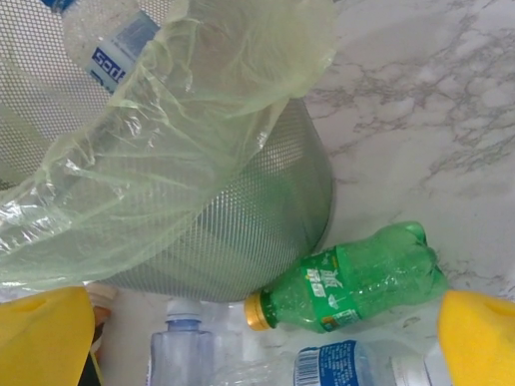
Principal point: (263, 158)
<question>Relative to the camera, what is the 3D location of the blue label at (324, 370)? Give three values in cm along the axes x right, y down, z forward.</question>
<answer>(4.3, 14.7, 27.0)</answer>
